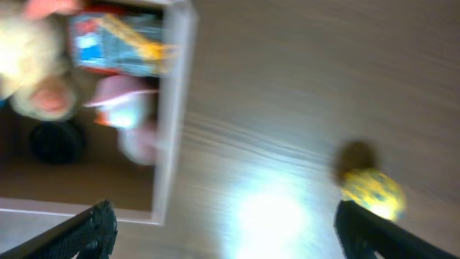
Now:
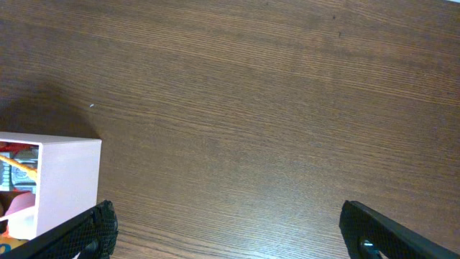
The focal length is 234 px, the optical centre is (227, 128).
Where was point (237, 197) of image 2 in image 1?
[326, 99]
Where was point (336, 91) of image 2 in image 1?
out of view
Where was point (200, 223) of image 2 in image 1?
[284, 123]
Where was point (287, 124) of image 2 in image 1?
[397, 19]
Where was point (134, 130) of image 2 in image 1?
[221, 11]
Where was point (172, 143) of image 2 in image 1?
[266, 32]
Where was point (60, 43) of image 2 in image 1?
out of view
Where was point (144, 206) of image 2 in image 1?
[227, 103]
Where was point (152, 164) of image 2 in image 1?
[239, 56]
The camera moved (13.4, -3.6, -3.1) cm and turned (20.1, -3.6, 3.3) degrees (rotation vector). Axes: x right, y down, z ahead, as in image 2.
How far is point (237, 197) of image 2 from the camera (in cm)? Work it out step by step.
Match in image 1: (326, 99)
Lens distortion: small
Without the rotation = (326, 99) rotated by (-20.1, 3.6, -3.3) degrees = (346, 176)
Parallax in x = 346 - 237 = 109 px
Pixels from centre = 346 - 227 = 119 px
Depth = (focal length × move right - pixels from centre × move ahead) / parallax = (234 × 13.4 - 119 × (-3.1)) / 109 = (3135.6 - (-368.9)) / 109 = 3504.5 / 109 = 32.2 cm
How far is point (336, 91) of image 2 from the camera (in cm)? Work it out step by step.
Match in image 1: out of view, so can't triangulate
Depth ≈ 32.7 cm
